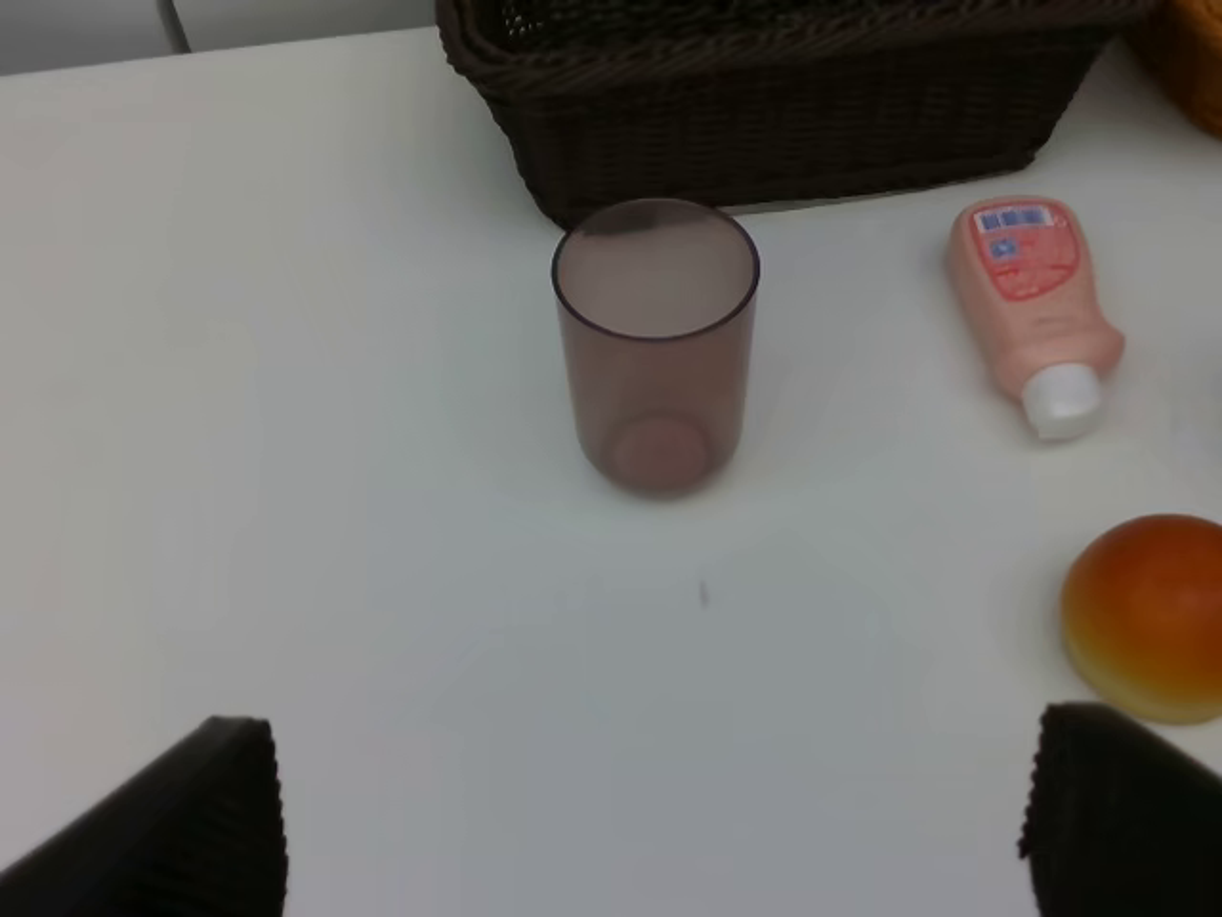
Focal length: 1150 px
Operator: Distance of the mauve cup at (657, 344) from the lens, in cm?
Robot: 35.7 cm
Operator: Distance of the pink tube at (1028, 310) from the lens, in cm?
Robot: 44.3 cm
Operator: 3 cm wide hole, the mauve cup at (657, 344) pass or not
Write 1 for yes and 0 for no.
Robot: 0
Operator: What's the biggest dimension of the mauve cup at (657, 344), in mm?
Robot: 106 mm
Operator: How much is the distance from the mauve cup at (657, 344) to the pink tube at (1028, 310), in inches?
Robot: 6.6 in
